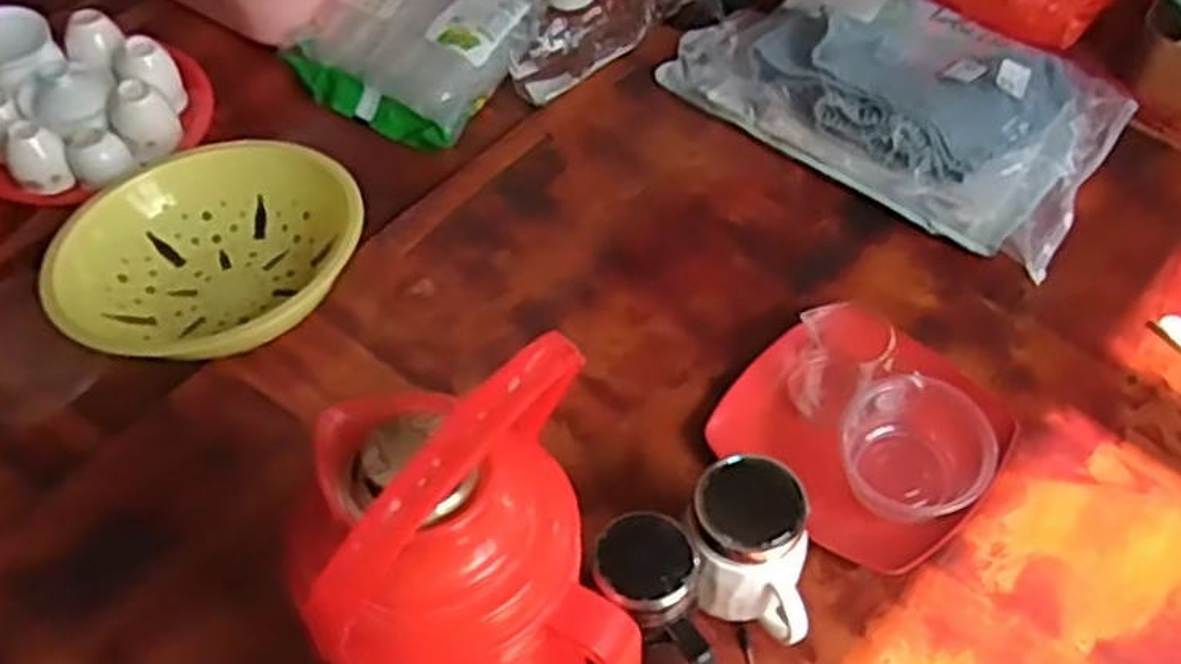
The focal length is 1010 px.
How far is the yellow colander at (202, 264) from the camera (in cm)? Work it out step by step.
Opposite edges: (59, 329), (356, 182)
True size: about 28.3 cm
Size in pixels = sqrt((356 - 59)^2 + (329 - 182)^2) = 331 px
Distance from the camera = focal length * true size / size in pixels = 1010 * 28.3 / 331 = 86.4 cm
